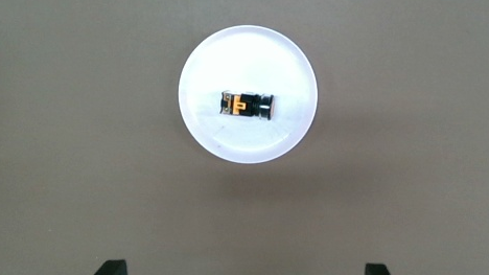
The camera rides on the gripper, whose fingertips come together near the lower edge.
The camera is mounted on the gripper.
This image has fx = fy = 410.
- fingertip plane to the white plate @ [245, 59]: 39.5 centimeters
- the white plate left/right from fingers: Left by 2.8 centimeters
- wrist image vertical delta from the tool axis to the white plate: Up by 10.5 centimeters
